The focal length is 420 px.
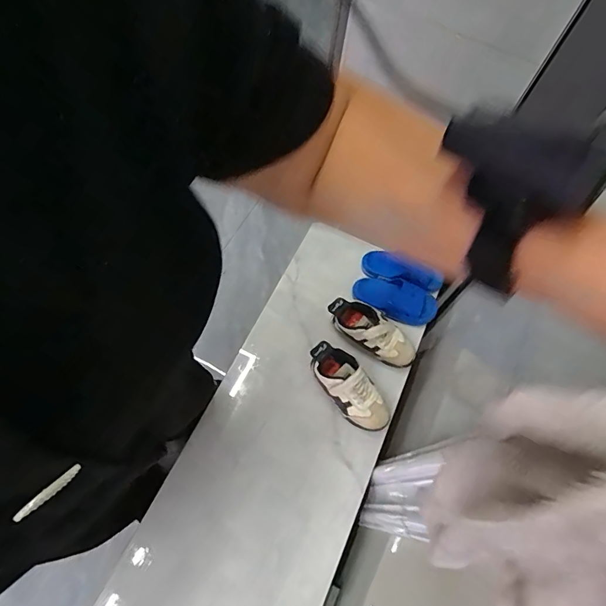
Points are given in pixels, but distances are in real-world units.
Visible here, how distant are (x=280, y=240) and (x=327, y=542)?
92.3 centimetres

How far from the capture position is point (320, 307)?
2.869 ft

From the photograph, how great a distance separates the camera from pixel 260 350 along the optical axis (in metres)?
0.853

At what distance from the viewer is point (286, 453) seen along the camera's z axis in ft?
2.551

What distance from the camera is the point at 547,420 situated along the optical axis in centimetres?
17.5

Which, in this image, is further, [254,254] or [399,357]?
[254,254]

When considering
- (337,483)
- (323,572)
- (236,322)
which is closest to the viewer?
(323,572)

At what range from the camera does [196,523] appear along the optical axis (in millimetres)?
717

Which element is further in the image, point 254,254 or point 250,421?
point 254,254

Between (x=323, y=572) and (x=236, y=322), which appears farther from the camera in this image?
(x=236, y=322)

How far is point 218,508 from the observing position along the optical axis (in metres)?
0.732

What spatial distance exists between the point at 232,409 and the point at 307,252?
36.5 cm

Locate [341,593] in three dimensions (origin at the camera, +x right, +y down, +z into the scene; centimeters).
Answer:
(6.1, 45.7, 65.3)

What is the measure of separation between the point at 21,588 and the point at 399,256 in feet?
3.947

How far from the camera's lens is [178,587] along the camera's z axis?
0.674 m

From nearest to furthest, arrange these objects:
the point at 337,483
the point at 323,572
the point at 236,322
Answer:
the point at 323,572, the point at 337,483, the point at 236,322

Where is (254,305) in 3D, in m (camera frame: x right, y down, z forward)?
(-0.158, 0.007, 1.343)

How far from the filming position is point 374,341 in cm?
79.6

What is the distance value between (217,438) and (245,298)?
24.53 inches

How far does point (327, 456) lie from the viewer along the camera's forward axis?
769 millimetres

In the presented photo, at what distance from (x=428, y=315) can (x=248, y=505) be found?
50.5cm

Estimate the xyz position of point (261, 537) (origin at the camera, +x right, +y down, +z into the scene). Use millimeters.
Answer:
(-72, 401, 709)

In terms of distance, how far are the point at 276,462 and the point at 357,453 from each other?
149mm
